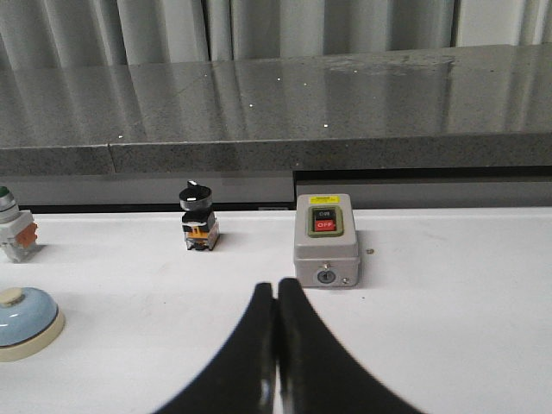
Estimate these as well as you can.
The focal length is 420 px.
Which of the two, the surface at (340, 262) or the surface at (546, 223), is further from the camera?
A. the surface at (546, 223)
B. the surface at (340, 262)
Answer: A
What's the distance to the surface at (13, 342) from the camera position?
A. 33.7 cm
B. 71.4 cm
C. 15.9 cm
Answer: A
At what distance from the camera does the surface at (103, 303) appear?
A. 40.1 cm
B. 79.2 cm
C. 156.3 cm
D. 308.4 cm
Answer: A
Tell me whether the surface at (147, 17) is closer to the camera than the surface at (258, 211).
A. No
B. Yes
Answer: A
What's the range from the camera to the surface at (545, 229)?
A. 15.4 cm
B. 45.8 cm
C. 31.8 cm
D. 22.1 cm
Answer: B
